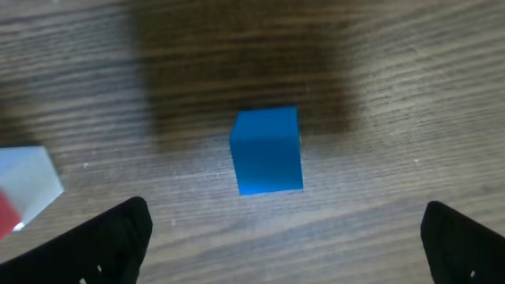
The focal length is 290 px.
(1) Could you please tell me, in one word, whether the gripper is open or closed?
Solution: Open
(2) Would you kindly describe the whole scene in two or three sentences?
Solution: A blue cube sits near the middle of a brown wooden surface. Part of a pale object with a pinkish-red side shows at the left edge. Two black gripper fingers reach in from the lower corners.
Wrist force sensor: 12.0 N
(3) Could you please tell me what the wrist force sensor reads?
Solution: The wrist force sensor reads 12.0 N.
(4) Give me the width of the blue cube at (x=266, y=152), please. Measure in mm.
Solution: 25mm
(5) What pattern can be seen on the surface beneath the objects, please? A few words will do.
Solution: Streaky brown wood grain
